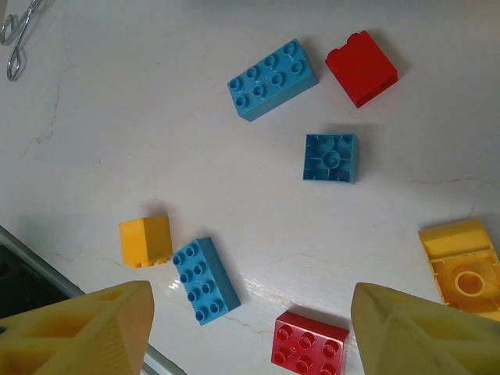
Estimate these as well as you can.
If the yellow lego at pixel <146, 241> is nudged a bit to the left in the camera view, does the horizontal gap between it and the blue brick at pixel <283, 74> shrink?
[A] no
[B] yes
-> A
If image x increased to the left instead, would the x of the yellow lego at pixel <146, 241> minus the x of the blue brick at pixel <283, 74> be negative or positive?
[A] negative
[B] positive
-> B
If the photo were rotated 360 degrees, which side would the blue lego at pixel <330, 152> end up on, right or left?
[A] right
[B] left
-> A
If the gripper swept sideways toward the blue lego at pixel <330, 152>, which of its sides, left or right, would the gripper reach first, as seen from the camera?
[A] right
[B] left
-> B
